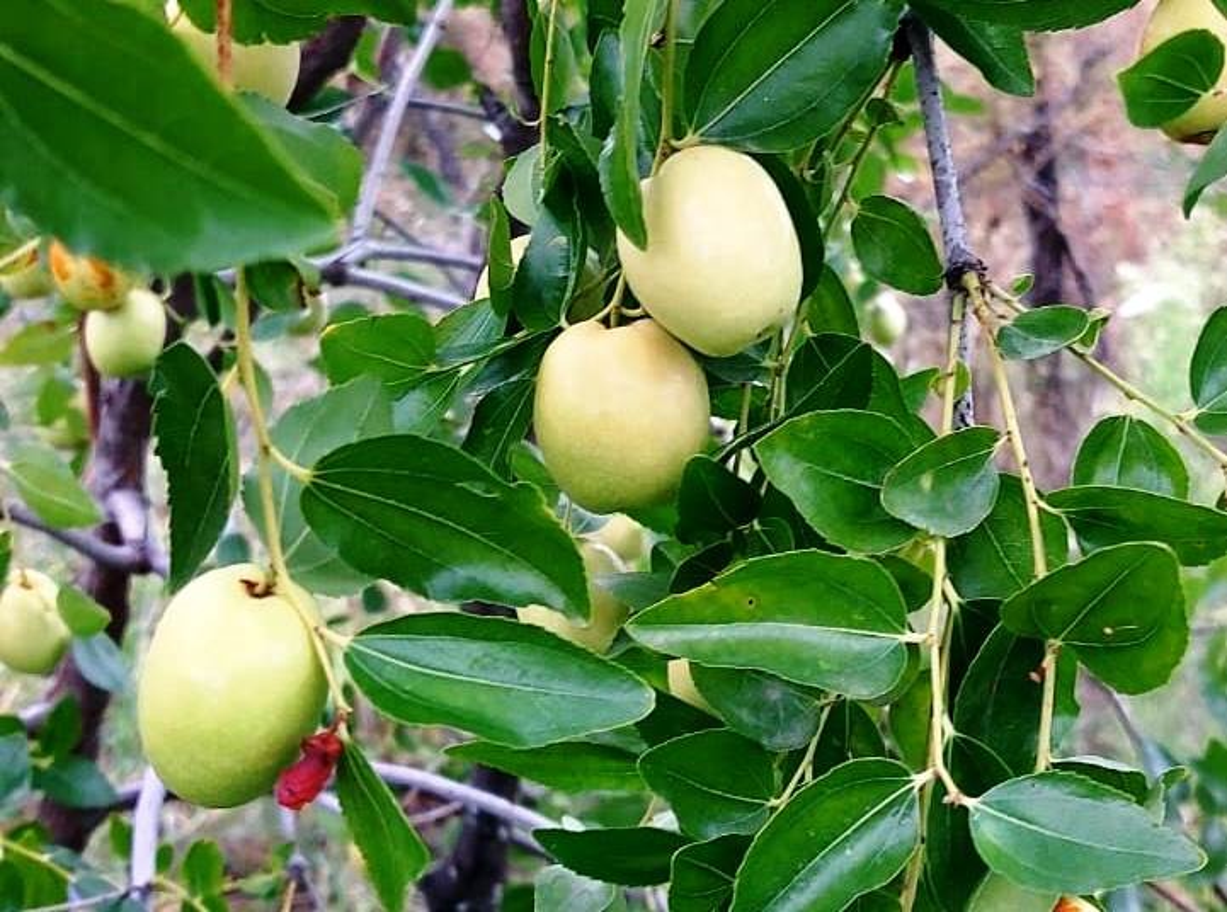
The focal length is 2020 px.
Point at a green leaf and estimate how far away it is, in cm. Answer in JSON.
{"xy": [492, 678], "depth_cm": 31.6}
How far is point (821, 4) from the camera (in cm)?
35.3
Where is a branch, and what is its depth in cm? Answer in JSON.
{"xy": [945, 191], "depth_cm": 37.7}
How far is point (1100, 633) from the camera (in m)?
0.322
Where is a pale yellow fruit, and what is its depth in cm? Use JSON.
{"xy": [228, 686], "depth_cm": 32.4}
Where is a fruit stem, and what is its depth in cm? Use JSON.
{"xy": [1028, 501], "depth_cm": 34.1}
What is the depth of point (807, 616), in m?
0.326
